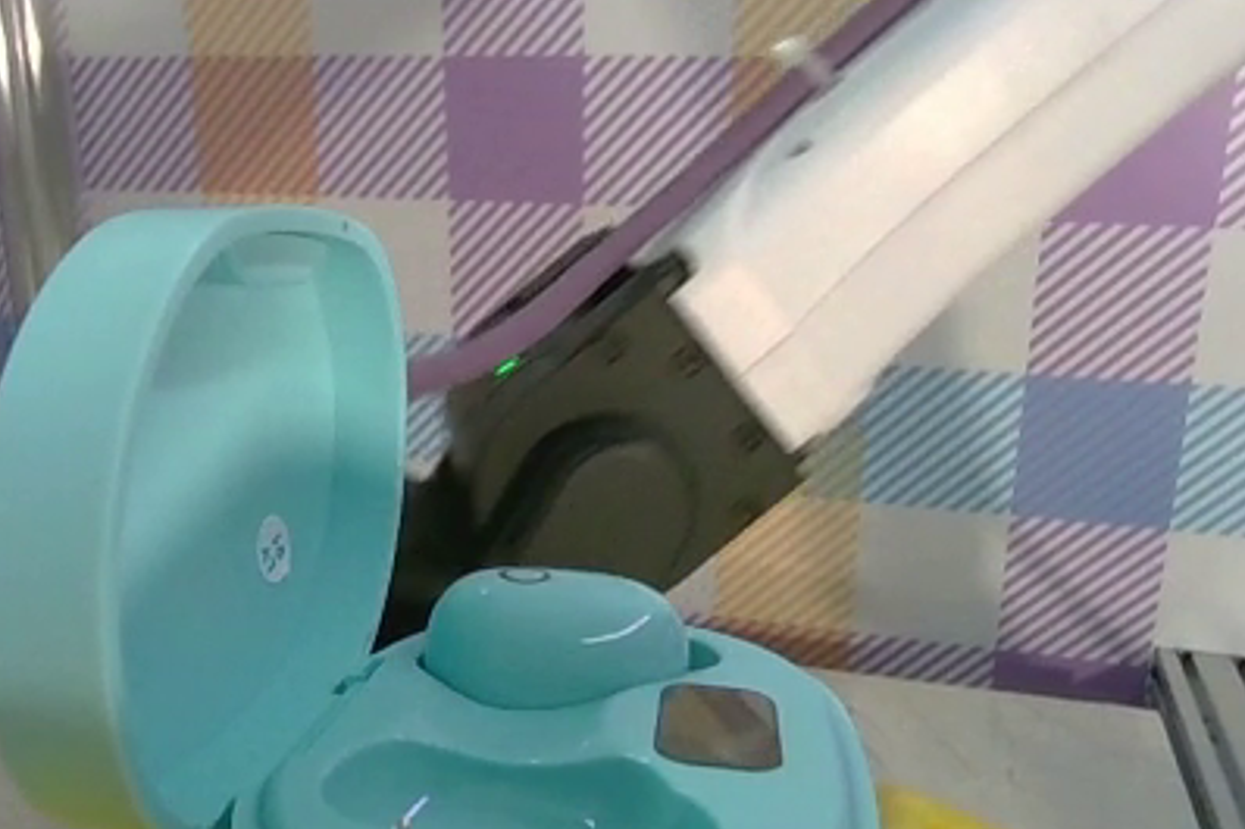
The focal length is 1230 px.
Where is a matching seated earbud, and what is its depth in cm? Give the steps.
Location: (555, 639)
Endpoints: (426, 639), (689, 639)
Size in pixels = 689 - 426 = 263 px
Physical size ~ 2.0 cm
Distance = focal length * physical size / size in pixels = 1230 * 2.0 / 263 = 9.4 cm
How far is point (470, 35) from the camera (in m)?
0.739
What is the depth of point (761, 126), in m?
0.277
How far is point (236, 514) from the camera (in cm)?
8.3
